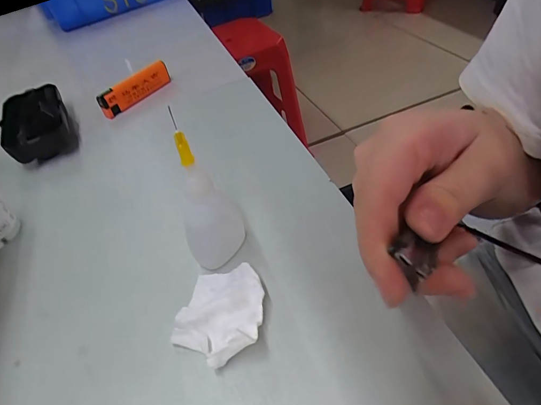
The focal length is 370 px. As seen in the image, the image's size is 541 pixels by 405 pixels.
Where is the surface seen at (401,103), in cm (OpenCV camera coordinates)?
(85.3, -64.7, 242.6)

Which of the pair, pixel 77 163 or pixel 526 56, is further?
pixel 77 163

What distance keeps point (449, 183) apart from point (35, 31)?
27.20 inches

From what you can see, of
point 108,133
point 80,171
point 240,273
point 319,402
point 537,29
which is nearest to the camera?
point 319,402

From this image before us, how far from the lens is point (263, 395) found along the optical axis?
16.8 centimetres

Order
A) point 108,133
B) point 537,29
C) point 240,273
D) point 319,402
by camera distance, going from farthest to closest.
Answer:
point 108,133, point 537,29, point 240,273, point 319,402

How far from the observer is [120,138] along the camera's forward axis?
13.24 inches

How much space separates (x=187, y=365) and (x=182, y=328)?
1.8 centimetres

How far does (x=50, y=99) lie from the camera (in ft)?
1.105

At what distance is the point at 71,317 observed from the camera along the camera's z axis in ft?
0.691

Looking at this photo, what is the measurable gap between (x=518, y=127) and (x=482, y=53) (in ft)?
0.233

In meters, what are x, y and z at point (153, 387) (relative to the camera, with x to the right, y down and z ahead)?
(-0.057, 0.090, 0.178)

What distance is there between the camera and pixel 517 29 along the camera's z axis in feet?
0.868

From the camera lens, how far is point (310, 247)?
0.224 metres

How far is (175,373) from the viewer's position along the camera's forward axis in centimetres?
18.0

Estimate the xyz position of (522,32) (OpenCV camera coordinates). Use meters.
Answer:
(0.175, -0.118, 0.260)

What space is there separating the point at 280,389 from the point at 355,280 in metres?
0.067

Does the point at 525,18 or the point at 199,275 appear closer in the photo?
the point at 199,275

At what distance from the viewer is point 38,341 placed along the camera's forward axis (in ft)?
0.655

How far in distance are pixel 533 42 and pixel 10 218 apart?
14.82 inches

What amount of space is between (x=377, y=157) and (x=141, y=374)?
0.505ft

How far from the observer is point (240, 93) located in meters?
0.388

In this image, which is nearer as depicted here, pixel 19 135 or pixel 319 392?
pixel 319 392
